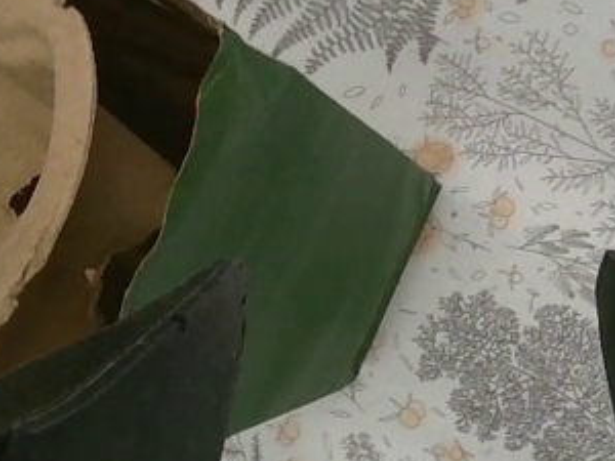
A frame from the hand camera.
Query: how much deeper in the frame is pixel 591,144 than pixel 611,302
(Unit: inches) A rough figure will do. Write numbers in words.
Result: Ten inches
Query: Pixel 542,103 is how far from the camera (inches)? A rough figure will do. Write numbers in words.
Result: Sixteen inches
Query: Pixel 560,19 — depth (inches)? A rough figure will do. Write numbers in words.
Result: Fifteen inches
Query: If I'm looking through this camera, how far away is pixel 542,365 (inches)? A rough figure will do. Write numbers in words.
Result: Sixteen inches
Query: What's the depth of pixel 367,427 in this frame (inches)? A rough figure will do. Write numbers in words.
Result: Seventeen inches
